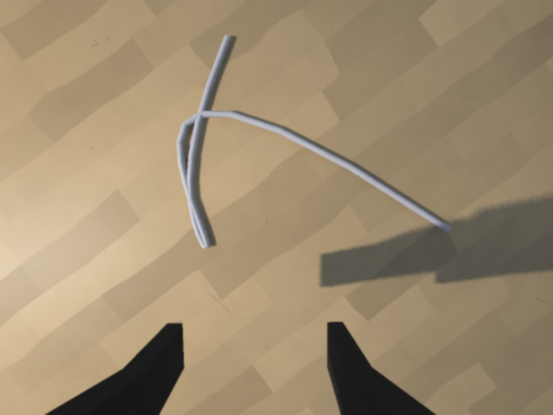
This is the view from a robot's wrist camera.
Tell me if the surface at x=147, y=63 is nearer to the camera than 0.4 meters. Yes.
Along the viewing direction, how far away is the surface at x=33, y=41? 0.147 meters.
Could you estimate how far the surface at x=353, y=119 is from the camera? 0.156 meters.
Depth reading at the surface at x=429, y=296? 0.163 meters.
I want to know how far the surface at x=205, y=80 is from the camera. 0.151 meters.
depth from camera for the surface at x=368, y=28 0.153 meters.
